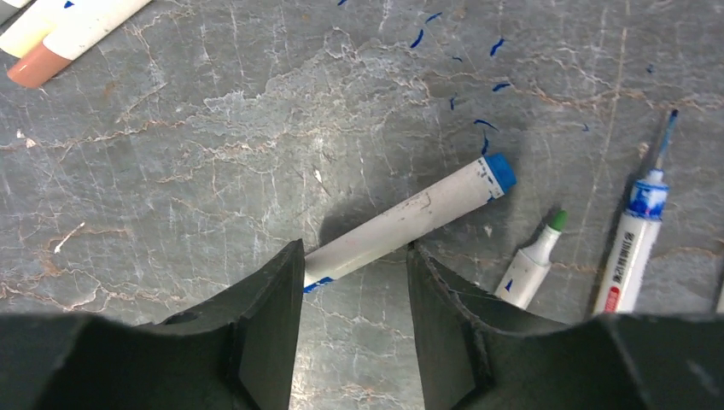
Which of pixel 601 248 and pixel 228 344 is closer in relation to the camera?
pixel 228 344

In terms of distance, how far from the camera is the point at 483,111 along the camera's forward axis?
134 mm

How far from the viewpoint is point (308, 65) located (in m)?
0.15

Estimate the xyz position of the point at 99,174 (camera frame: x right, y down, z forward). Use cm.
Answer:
(-13.3, -1.6, 18.7)

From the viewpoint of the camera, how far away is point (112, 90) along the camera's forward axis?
0.564 feet

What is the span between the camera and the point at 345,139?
0.492 feet

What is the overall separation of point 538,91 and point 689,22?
0.148 ft

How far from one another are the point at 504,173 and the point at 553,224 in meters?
0.03

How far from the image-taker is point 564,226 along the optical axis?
5.42 inches

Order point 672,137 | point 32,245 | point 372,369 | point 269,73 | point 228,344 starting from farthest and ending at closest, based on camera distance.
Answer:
point 32,245 → point 372,369 → point 269,73 → point 672,137 → point 228,344

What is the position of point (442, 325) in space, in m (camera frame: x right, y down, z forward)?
(0.018, 0.025, 0.078)

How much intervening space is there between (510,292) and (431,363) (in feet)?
0.21

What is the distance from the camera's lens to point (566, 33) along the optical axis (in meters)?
0.12

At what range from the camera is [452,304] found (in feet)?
0.27

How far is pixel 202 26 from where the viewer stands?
0.15m

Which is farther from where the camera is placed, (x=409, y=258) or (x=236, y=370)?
(x=409, y=258)

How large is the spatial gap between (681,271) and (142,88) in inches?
9.12

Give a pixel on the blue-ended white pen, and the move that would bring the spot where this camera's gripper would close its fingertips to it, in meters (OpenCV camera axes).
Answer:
(411, 218), offset (0.021, -0.012, -0.009)
